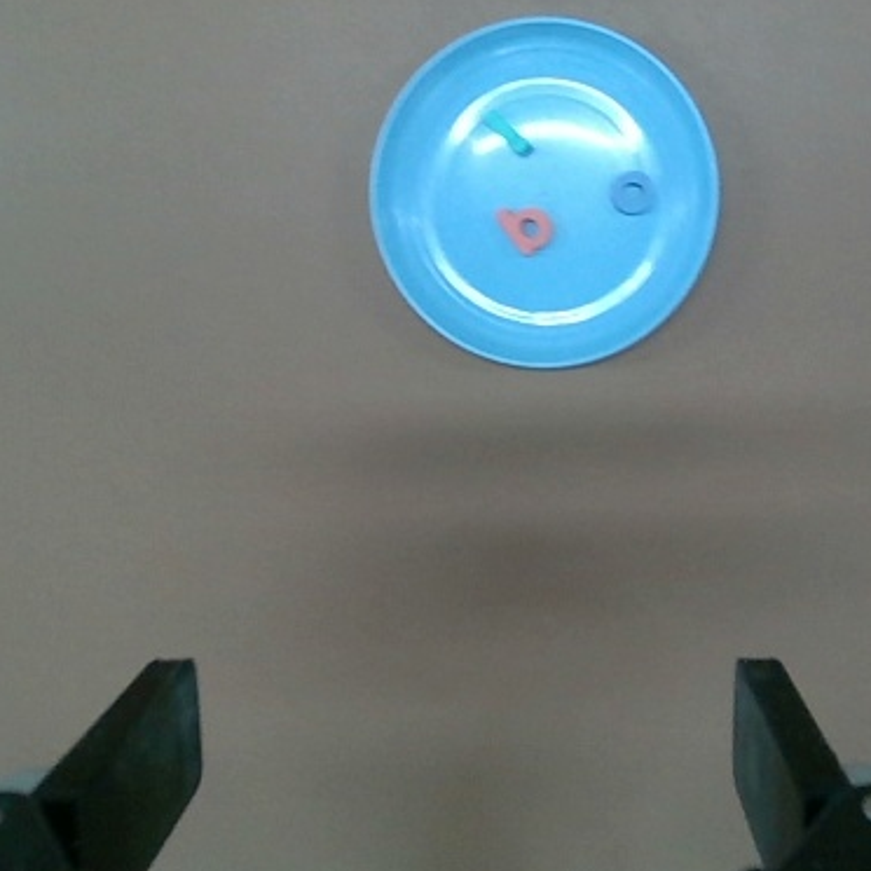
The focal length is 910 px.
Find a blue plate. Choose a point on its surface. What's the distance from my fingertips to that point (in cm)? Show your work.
Where the fingertips would meet: at (470, 678), depth ≈ 16.4 cm
Blue plate: at (448, 291), depth ≈ 53.7 cm
Ahead = object depth - fingertip depth = 53.7 - 16.4 = 37.3 cm
Right of the fingertips ≈ -3.6 cm
Down from the fingertips ≈ -8.8 cm
Straight-line distance = √(ahead² + right² + down²) = √(37.3² + (-3.6)² + (-8.8)²) = 38.5 cm
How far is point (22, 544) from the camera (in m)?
0.586
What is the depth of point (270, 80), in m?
0.540
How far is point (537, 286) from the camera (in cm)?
54.0
